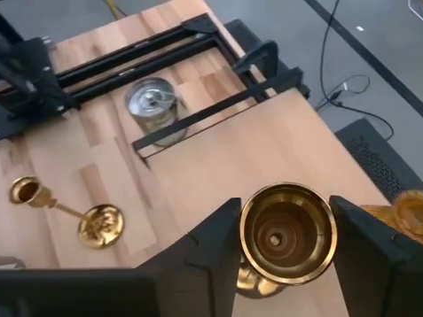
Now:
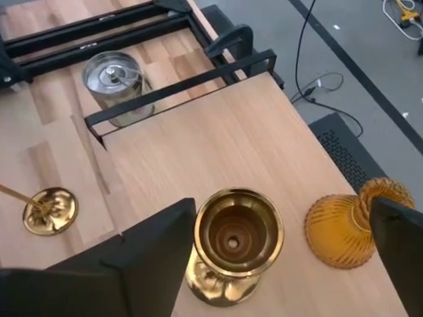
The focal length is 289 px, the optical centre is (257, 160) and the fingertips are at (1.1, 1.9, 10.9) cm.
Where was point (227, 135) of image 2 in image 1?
[260, 150]
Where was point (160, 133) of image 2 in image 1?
[198, 152]
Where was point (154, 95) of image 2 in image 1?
[192, 118]
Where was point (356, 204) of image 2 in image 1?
[389, 216]
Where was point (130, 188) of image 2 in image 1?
[173, 203]
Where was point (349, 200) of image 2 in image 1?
[382, 211]
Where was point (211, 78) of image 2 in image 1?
[243, 99]
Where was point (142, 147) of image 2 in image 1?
[182, 165]
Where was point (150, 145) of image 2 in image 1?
[189, 163]
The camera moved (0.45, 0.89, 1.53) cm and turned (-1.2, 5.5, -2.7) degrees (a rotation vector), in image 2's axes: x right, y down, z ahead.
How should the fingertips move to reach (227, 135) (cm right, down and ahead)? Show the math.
Same point in image 1: (260, 150)
Lens distortion: small
With the camera's turn undone = (260, 150) rotated by (1.2, -5.5, 2.7) degrees = (233, 143)
Shift in y = 143 - 135 = 8 px, too small to triangulate
Depth: about 30.3 cm
Right of the camera = (x - centre x) * depth / focal length = (227 - 257) * 30.3 / 289 = -3.1 cm
Down from the camera = (y - centre y) * depth / focal length = (135 - 160) * 30.3 / 289 = -2.6 cm
From the fingertips = (right, down, depth) - fingertips = (-3.1, -2.6, 30.3) - (1.1, 1.9, 10.9) = (-4.2, -4.5, 19.4) cm
Between the fingers? no
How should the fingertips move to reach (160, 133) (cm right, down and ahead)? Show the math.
Same point in image 1: (198, 152)
Lens distortion: small
With the camera's turn undone = (198, 152) rotated by (1.2, -5.5, 2.7) degrees = (169, 142)
Shift in x = 169 - 160 = 9 px, too small to triangulate
Depth: about 29.6 cm
Right of the camera: about -10.1 cm
Down from the camera: about -2.8 cm
From the fingertips = (right, down, depth) - fingertips = (-10.1, -2.8, 29.6) - (1.1, 1.9, 10.9) = (-11.2, -4.7, 18.7) cm
Between the fingers? no
